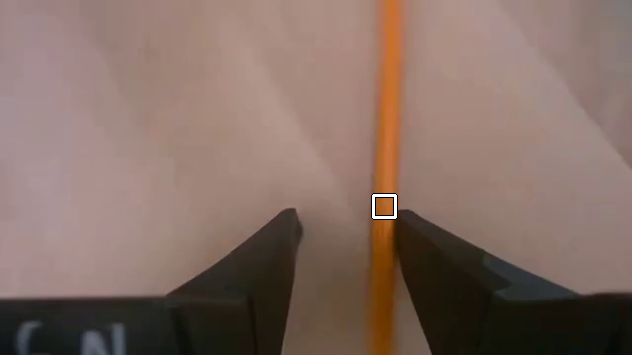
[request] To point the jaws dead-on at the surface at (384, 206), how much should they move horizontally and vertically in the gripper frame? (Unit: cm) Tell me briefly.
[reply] Shift it 1.1 cm to the right and 1.0 cm up.
